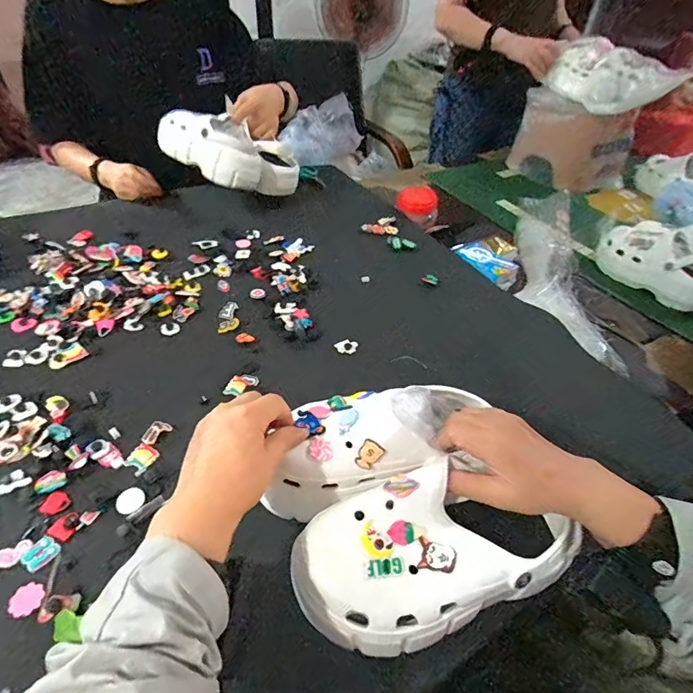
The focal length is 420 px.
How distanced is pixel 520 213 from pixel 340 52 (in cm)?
95.1

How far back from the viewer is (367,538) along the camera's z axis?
1.099 ft

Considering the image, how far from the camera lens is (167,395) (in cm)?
52.6

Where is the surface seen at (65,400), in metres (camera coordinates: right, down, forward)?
(-0.333, 0.064, 0.501)

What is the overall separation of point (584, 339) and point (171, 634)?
0.786 metres

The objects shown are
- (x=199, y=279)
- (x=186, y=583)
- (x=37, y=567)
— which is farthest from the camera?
(x=199, y=279)

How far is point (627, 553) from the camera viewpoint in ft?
1.101

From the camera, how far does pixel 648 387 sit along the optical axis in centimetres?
73.8

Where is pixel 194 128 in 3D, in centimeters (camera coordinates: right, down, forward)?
(-28.5, -41.0, 79.5)

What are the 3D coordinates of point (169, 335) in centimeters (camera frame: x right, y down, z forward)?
(-25.0, -1.6, 59.8)

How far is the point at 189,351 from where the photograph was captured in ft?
1.906

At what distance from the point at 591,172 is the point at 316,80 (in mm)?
1003

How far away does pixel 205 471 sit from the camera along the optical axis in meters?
0.298

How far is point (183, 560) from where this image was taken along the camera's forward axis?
0.816ft

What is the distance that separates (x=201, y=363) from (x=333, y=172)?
662 mm

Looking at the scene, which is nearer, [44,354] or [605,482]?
[605,482]

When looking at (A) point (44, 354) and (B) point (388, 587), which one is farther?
(A) point (44, 354)

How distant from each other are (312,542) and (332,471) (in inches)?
2.55

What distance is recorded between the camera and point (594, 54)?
1298mm

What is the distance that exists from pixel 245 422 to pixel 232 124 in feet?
2.407

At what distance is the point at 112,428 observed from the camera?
0.477 metres

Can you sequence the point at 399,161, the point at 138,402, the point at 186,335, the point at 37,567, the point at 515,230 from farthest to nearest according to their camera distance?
the point at 399,161 → the point at 515,230 → the point at 186,335 → the point at 138,402 → the point at 37,567

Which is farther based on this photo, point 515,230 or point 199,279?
point 515,230
